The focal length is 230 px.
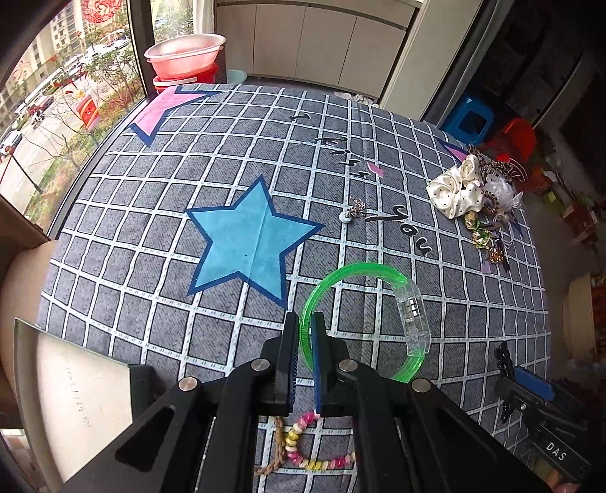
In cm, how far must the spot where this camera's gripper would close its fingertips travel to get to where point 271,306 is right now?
6.6

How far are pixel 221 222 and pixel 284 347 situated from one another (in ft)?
0.523

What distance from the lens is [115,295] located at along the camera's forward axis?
0.168 m

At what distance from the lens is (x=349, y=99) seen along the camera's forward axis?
4.193 feet

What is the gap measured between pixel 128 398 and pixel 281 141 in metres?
0.325

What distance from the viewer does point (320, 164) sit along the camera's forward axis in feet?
0.850

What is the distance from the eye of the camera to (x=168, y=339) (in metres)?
0.165

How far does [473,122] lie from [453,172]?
1.484m

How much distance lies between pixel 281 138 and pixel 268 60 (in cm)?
142.4

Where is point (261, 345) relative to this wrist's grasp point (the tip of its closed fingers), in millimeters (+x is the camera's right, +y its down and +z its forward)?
(-35, 34, 45)

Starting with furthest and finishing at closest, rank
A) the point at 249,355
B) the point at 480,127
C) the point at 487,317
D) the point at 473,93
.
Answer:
the point at 480,127
the point at 473,93
the point at 487,317
the point at 249,355

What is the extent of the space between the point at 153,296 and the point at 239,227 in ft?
0.340

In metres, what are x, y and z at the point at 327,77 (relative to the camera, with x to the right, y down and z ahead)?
(0.143, -1.189, 1.190)

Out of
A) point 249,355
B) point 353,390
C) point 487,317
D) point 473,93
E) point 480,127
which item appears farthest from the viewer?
point 480,127

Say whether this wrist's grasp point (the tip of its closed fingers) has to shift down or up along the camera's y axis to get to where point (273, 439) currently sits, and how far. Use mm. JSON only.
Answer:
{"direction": "down", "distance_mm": 111}

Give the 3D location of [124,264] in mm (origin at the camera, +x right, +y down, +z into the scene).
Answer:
(-179, 5, 180)

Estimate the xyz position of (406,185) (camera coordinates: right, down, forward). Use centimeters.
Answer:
(13.0, -9.4, 27.1)

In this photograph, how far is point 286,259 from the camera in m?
0.208

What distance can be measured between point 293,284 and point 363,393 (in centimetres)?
14.0

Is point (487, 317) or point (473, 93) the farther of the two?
point (473, 93)

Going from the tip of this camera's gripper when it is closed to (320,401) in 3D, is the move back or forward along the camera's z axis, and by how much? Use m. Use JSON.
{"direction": "back", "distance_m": 0.064}

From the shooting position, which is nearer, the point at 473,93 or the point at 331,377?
the point at 331,377

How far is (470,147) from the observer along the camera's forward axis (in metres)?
0.310

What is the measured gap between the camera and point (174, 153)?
0.783ft

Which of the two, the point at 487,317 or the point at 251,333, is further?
the point at 487,317

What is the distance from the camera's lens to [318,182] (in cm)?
24.8

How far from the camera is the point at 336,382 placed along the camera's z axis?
74 mm
